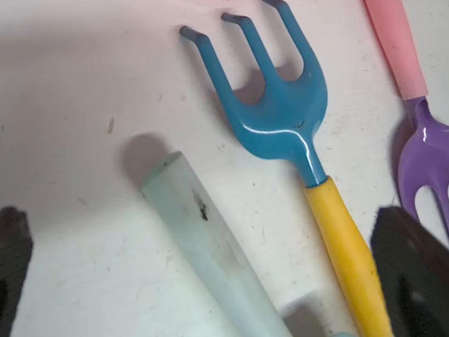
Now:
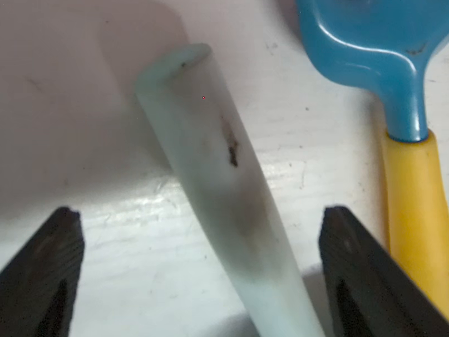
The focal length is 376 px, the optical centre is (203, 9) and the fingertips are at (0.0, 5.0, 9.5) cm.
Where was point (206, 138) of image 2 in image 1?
[185, 206]
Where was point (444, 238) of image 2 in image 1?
[359, 247]
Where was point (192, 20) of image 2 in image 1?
[170, 140]
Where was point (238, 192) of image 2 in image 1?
[211, 236]
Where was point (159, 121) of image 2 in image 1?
[157, 203]
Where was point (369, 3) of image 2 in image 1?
[266, 104]
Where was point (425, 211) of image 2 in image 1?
[341, 231]
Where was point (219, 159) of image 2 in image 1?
[195, 217]
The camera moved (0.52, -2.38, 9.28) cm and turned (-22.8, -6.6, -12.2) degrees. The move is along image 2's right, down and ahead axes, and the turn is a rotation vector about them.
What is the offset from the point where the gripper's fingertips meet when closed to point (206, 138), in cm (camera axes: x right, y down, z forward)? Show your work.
In image 1: (185, 206)
Lens distortion: small, but non-square pixels can throw off triangulation
Depth by eye ≈ 9.9 cm
Right of the camera ≈ 0.1 cm
Down from the camera ≈ 3.2 cm
From the fingertips = (right, down, depth) - fingertips = (0.1, 3.2, 9.9) - (0.0, 5.0, 9.5) = (0.1, -1.8, 0.4) cm
Between the fingers? maybe
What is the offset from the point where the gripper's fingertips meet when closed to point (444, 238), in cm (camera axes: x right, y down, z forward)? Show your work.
In image 1: (359, 247)
Lens distortion: small
Without the rotation = (359, 247) rotated by (22.8, 6.6, 12.2) degrees = (348, 106)
Shift in y = 106 - 238 = -132 px
Pixels from centre = 106 - 9 = 97 px
Depth = (focal length * move down - pixels from centre * move ahead) / shift = (376 * (-2.38) - 97 * 9.28) / (-132) = (-894.88 - 900.16) / (-132) = -1795.04 / (-132) = 13.6 cm
Right of the camera ≈ 8.7 cm
Down from the camera ≈ 7.8 cm
From the fingertips = (right, down, depth) - fingertips = (8.7, 7.8, 13.6) - (0.0, 5.0, 9.5) = (8.7, 2.8, 4.1) cm
Between the fingers? no
